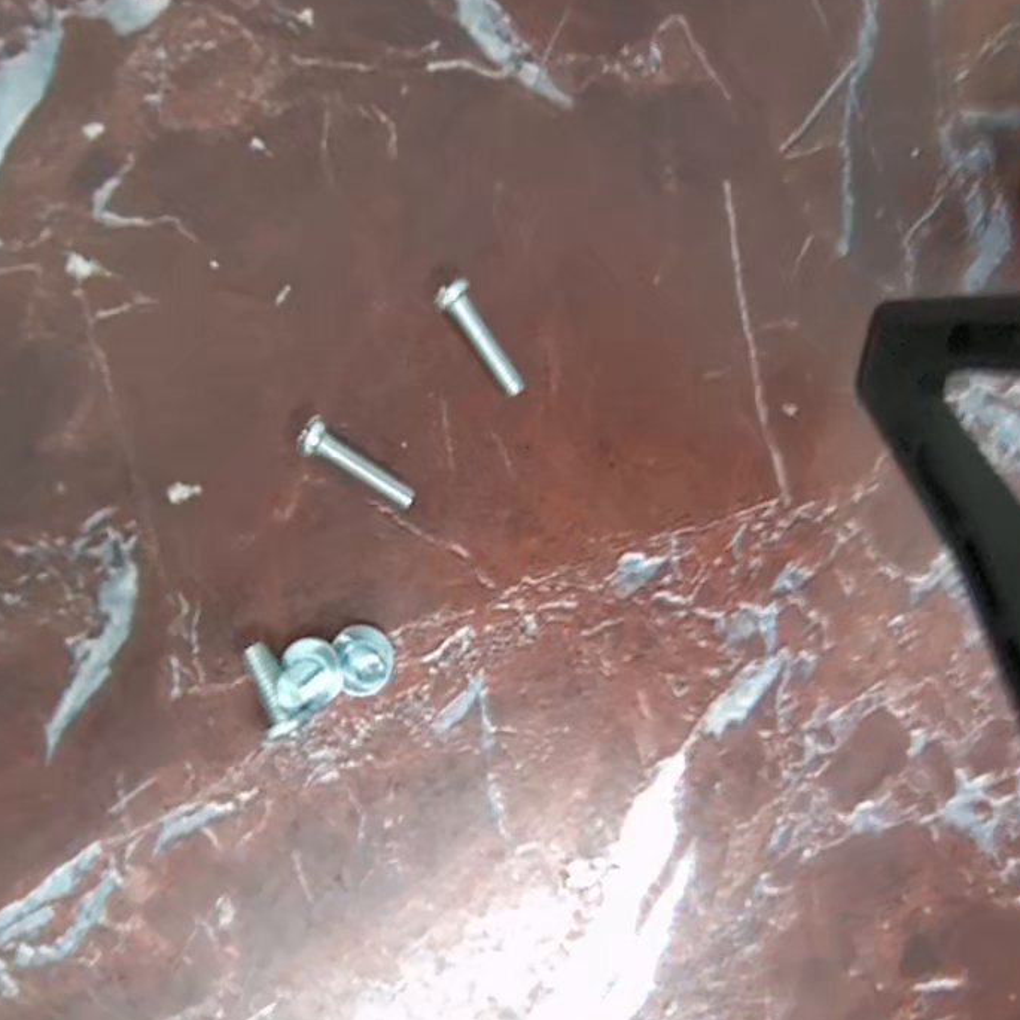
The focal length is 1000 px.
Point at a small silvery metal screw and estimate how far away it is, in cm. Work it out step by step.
Location: (450, 297)
Edge pixels: (447, 285), (511, 395)
Span in pixels = √((511 - 447)² + (395 - 285)²) = 127 px
Real span ≈ 2.3 cm
Depth = focal length × real span / span in pixels = 1000 × 2.3 / 127 = 18.1 cm
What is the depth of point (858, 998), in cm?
20.3
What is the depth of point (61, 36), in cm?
17.3
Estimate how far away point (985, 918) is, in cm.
20.9
